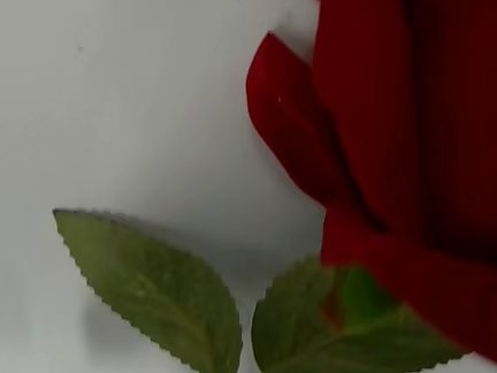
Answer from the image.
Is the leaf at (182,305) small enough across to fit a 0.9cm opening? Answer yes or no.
No
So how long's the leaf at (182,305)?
That's around 5cm.
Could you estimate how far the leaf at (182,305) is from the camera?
About 10cm.
